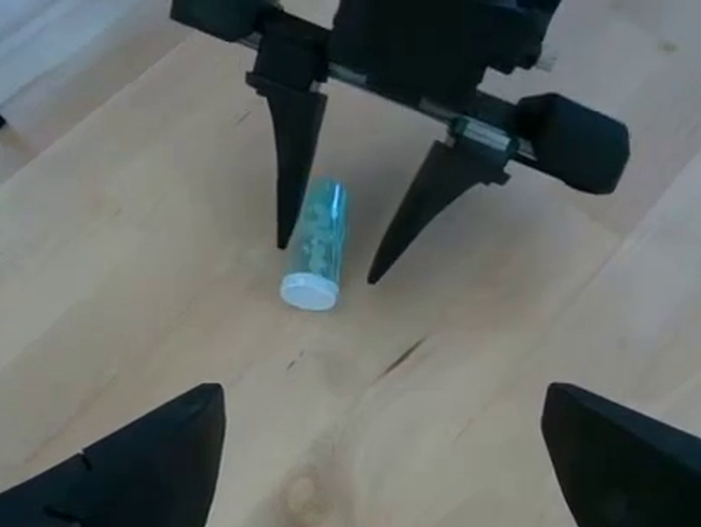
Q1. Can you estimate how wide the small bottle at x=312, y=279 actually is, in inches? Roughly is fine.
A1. Approx. 1 inch

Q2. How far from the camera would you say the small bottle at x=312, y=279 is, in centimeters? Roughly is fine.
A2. Approx. 26 centimeters

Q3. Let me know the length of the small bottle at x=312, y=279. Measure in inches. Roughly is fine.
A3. Approx. 3 inches

